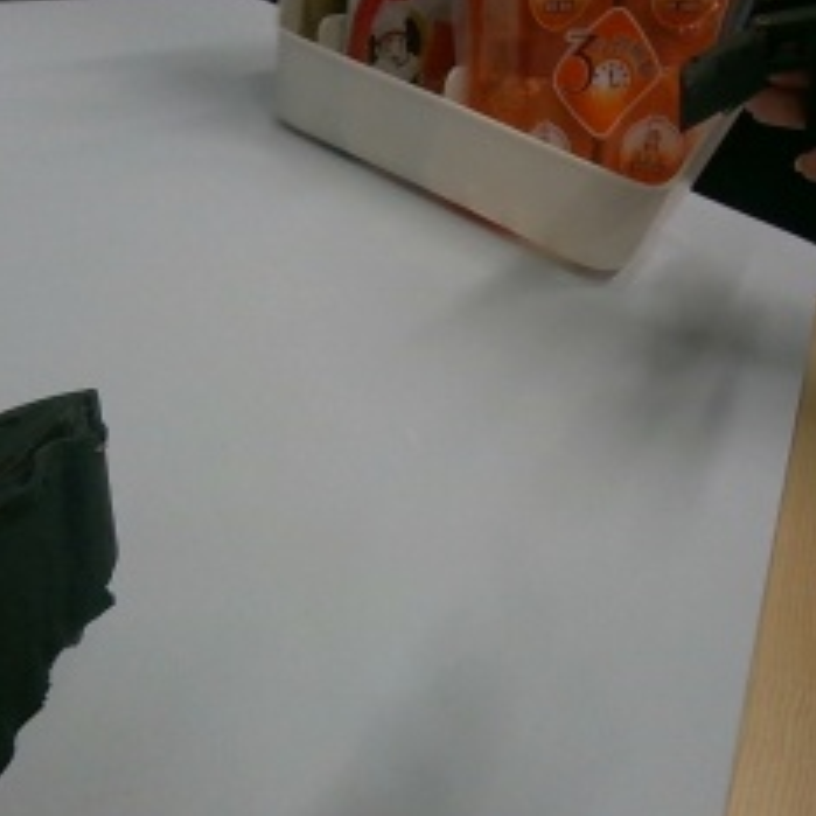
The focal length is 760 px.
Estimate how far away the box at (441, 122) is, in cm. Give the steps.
Actual size ≈ 21.1 cm
Edge pixels: (279, 70), (676, 198)
Apparent size = √((676 - 279)² + (198 - 70)²) = 417 px
Distance from the camera = focal length × actual size / apparent size = 760 × 21.1 / 417 = 38.5 cm
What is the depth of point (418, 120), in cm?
36.9
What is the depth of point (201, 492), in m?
0.207
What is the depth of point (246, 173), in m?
0.365
